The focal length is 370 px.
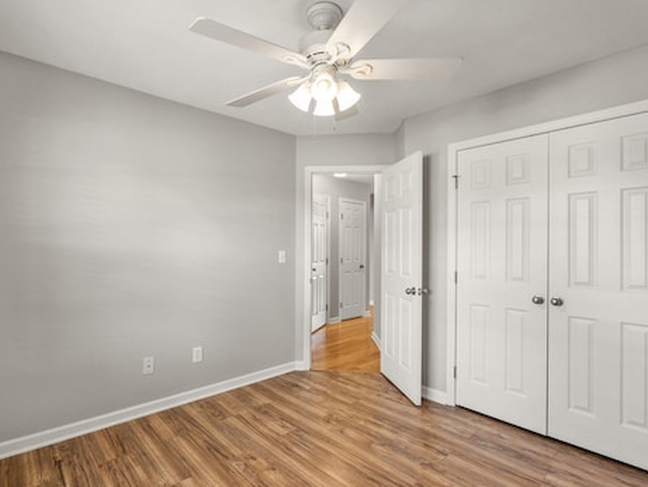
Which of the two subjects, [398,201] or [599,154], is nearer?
[599,154]

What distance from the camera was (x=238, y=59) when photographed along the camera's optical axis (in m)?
2.24

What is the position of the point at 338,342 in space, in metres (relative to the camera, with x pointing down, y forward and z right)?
(1.30, 4.90, 0.16)

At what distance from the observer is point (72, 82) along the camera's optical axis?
2.36m

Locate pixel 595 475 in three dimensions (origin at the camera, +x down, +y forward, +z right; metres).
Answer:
(1.29, 2.20, 1.51)

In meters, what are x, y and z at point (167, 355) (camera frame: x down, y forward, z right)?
(0.88, 2.85, -1.25)

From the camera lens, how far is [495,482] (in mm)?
2083

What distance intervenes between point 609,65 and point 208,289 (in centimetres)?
317

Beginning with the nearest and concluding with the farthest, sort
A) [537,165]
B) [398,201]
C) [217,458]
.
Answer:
[217,458] → [537,165] → [398,201]

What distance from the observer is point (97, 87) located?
247 centimetres

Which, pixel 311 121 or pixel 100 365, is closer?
pixel 100 365

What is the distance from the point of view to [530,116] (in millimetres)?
2673

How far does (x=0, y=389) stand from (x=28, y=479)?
551 millimetres

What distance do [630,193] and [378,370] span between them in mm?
2537

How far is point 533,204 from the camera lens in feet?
8.74

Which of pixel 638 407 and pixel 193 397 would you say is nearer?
pixel 638 407

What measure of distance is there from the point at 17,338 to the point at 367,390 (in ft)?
8.64

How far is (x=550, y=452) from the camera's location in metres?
2.42

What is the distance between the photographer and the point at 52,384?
2.28 metres

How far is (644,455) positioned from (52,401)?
3.57 meters

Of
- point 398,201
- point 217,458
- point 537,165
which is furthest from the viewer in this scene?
point 398,201

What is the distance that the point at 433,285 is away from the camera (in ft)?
10.5

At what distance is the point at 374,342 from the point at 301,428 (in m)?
2.43
